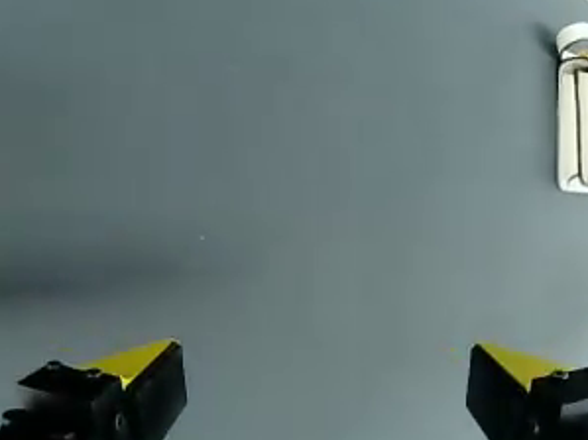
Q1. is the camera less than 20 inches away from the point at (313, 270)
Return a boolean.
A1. true

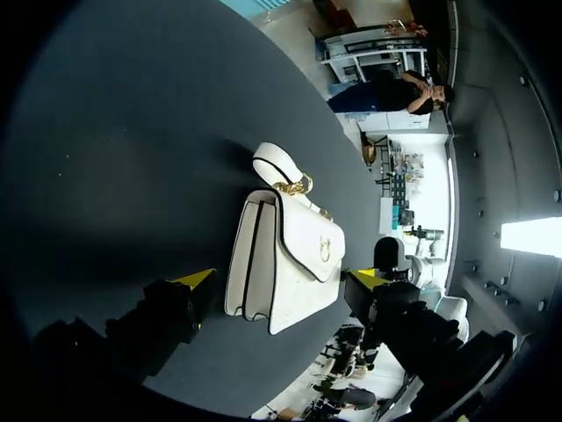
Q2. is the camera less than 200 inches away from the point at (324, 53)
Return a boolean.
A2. true

